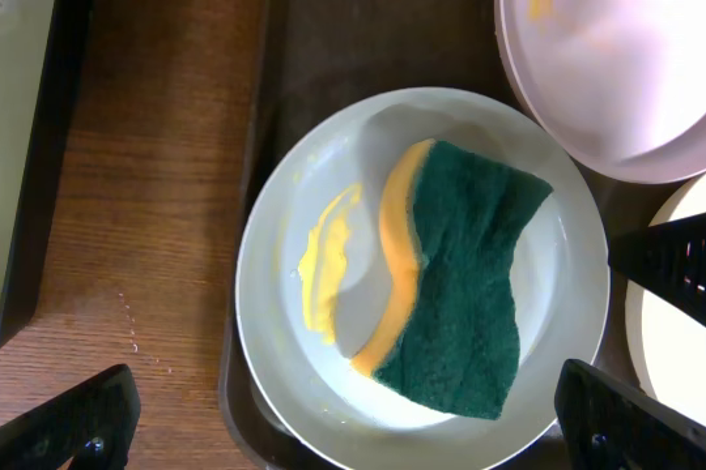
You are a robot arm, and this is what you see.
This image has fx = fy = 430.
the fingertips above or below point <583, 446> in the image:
above
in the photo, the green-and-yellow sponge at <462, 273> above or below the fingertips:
above
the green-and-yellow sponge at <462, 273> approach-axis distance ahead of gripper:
0.09 m
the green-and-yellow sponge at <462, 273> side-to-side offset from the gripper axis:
right 0.05 m
